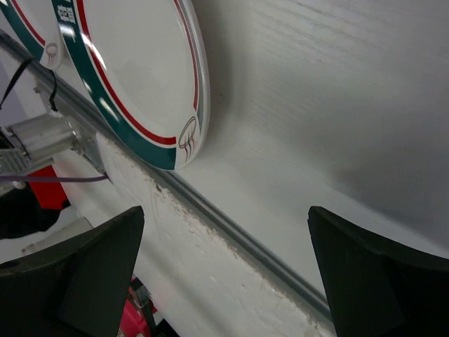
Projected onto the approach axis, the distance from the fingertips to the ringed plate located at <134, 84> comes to 151 mm.
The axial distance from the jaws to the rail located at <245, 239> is 43 mm.
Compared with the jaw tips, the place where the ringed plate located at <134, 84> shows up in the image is higher.
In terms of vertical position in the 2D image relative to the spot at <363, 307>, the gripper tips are further up.
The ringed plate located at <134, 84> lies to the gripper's left.
